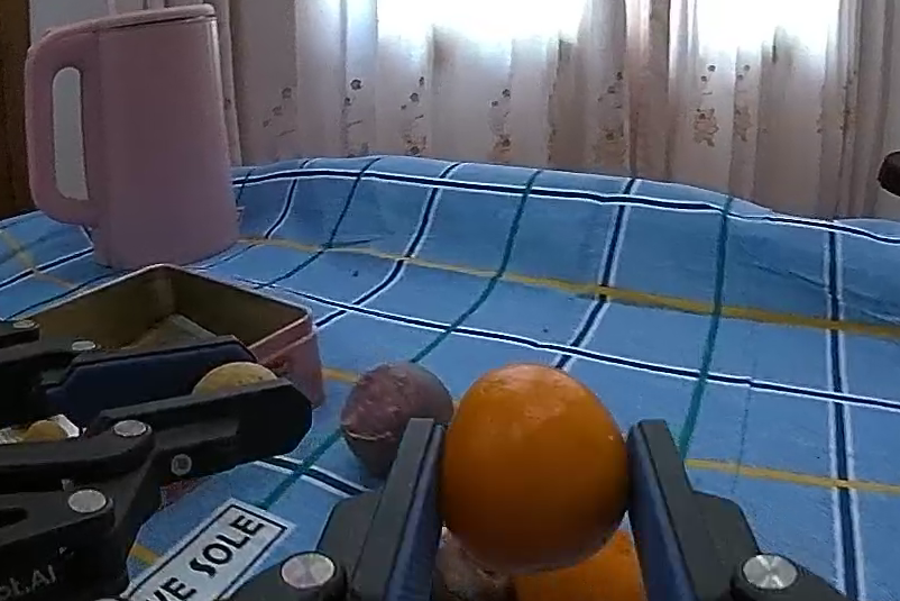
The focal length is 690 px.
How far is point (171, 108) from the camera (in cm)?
49.7
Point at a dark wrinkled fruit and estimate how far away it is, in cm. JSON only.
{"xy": [476, 600], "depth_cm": 19.3}
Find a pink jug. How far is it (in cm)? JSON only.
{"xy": [158, 200], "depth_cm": 50.9}
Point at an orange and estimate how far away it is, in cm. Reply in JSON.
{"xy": [532, 453], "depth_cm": 10.7}
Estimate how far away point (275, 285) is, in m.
0.482
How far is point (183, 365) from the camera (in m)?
0.163
